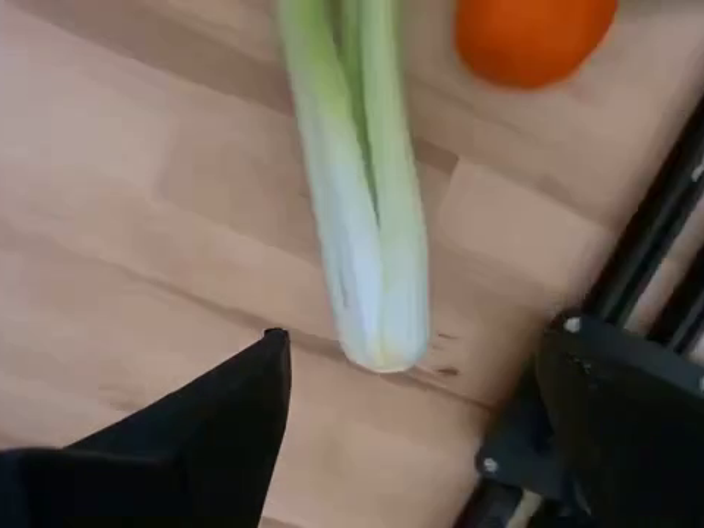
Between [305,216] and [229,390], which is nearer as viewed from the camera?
[229,390]

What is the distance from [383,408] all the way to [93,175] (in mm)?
225

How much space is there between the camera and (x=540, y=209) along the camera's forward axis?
285mm

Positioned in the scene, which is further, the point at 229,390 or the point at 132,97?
the point at 132,97

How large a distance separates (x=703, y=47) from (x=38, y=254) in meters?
0.403

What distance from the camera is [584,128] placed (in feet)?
0.898

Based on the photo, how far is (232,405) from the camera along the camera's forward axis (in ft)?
0.232

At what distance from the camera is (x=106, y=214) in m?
0.275

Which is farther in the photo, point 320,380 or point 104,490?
point 320,380

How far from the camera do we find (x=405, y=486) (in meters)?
0.333

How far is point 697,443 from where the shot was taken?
58mm

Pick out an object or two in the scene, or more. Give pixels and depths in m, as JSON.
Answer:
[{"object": "green celery stalk", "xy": [357, 191], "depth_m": 0.234}, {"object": "orange", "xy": [534, 34], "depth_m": 0.208}]

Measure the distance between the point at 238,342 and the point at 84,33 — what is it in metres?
0.188

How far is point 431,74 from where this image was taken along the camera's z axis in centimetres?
26.2

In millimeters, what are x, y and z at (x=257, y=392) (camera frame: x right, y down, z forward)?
(-16, 22, 80)

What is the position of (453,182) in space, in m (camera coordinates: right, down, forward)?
(0.061, -0.048, 0.278)

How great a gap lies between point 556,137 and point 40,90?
11.27 inches

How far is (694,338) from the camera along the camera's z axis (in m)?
0.289
